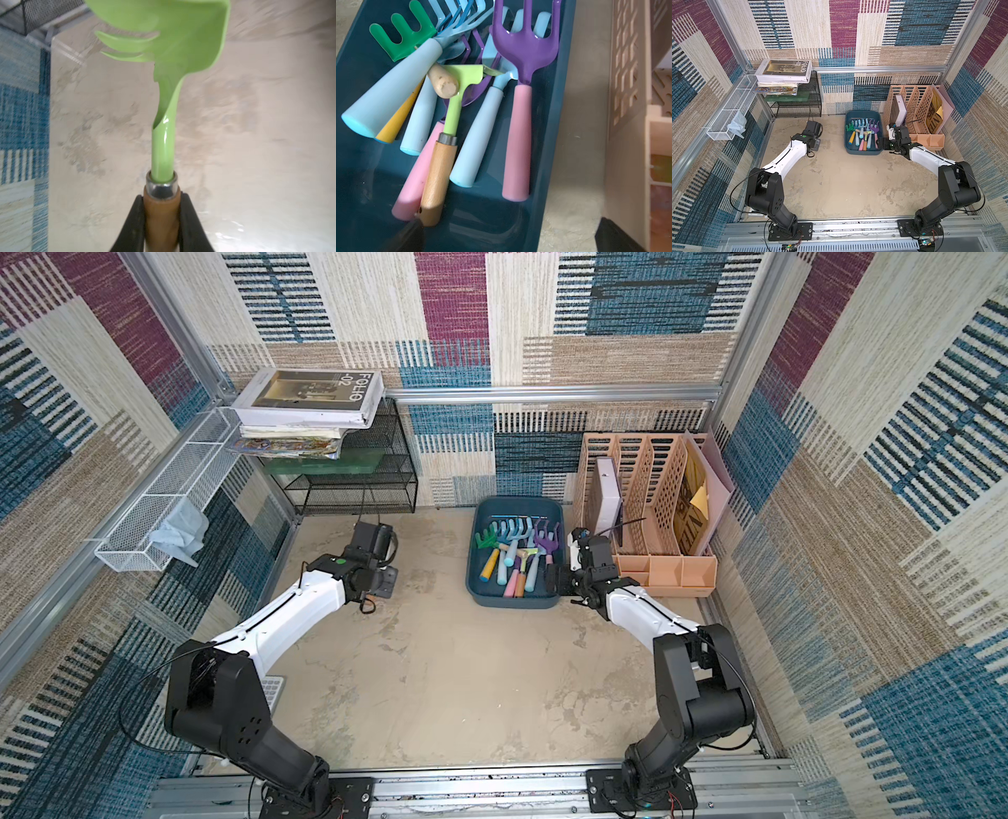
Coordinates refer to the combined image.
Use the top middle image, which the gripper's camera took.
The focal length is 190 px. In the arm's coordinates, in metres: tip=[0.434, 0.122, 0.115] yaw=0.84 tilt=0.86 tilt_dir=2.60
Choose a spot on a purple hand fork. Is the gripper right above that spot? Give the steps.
Purple hand fork: at (526, 38)
Going straight down, the gripper lands at: (521, 229)
Offset right in the image ≈ 0.002 m
Offset up in the image ≈ 0.171 m
Image right, in the arm's axes = (cos(yaw), sin(yaw)) = (cos(0.84), sin(0.84)) = (0.667, 0.745)
Image up, in the arm's axes = (-sin(yaw), cos(yaw)) = (-0.745, 0.667)
Move = offset right × image right + offset up × image up = 0.002 × (0.667, 0.745) + 0.171 × (-0.745, 0.667) = (-0.126, 0.116) m
Goal = tip + move = (0.434, 0.122) + (-0.126, 0.116) = (0.308, 0.238) m
Distance to move = √((-0.126)² + 0.116²) = 0.171 m
Lined up (within 0.02 m)? 0.171 ≥ 0.02, so no
